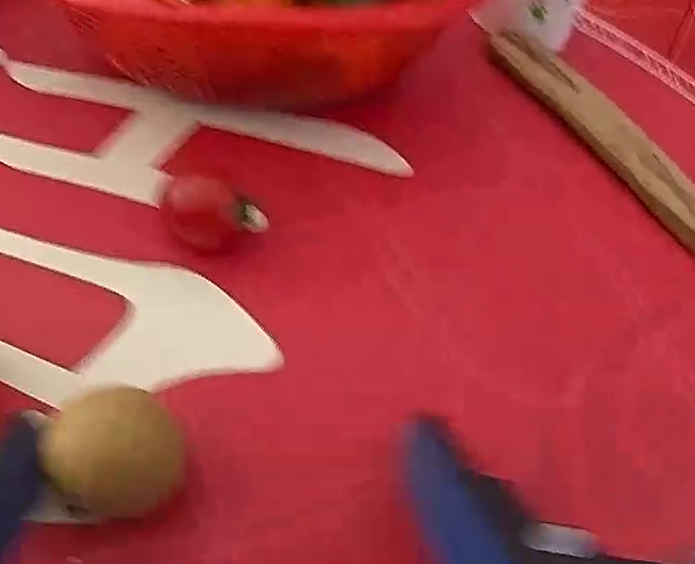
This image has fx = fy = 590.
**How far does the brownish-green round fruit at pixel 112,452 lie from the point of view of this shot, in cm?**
9.4 cm.

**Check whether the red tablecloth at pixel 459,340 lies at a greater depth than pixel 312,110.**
No.

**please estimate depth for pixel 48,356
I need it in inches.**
4.8 in.

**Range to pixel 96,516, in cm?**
10.5 cm.

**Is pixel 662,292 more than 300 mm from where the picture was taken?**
No.

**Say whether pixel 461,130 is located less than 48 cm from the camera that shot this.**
Yes.

